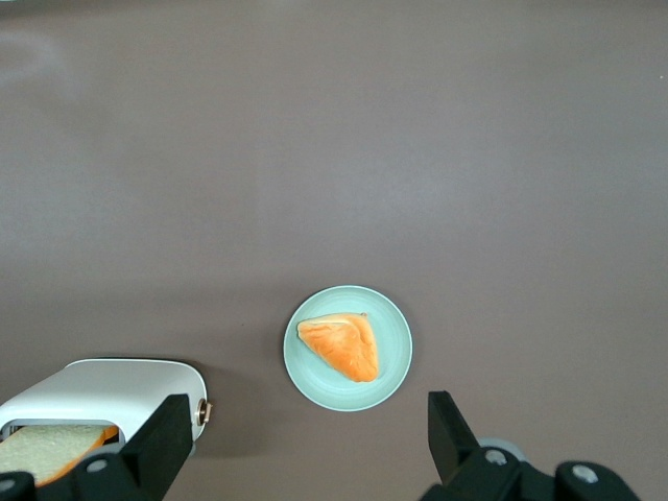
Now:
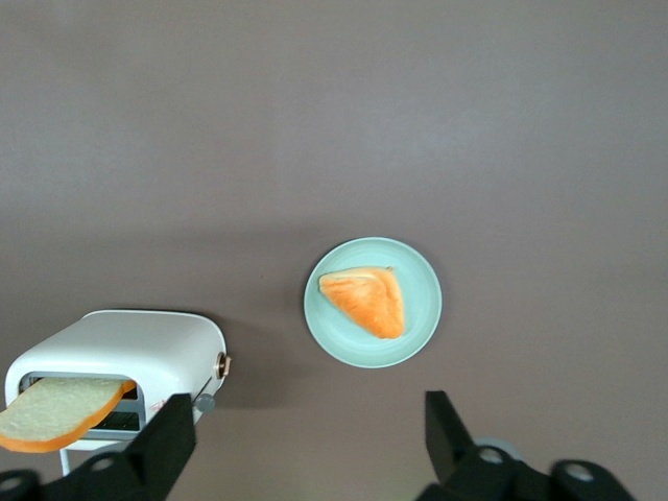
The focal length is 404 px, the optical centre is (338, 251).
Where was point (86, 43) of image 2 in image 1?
[88, 113]
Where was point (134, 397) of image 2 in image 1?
[116, 441]
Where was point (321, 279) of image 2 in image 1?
[300, 325]
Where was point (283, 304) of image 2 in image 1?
[263, 350]
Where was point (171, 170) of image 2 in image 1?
[160, 225]
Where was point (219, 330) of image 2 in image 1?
[201, 376]
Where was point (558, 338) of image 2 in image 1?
[524, 378]
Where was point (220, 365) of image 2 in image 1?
[201, 412]
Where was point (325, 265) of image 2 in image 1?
[303, 312]
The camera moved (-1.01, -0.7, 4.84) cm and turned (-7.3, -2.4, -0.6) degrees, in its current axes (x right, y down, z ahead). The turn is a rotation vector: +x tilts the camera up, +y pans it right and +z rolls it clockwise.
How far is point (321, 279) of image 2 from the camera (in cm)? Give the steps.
Same point in image 1: (300, 325)
Lens distortion: small
Without the rotation = (300, 325) rotated by (7.3, 2.4, 0.6) degrees = (317, 272)
Shift in y = 272 - 279 = -7 px, too small to triangulate
Depth by eye ≈ 59.1 cm
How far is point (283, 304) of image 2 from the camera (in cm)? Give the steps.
Same point in image 1: (263, 350)
Lens distortion: small
Without the rotation = (263, 350) rotated by (7.3, 2.4, 0.6) degrees = (281, 296)
Shift in y = 296 - 304 = -8 px, too small to triangulate
Depth by eye ≈ 61.8 cm
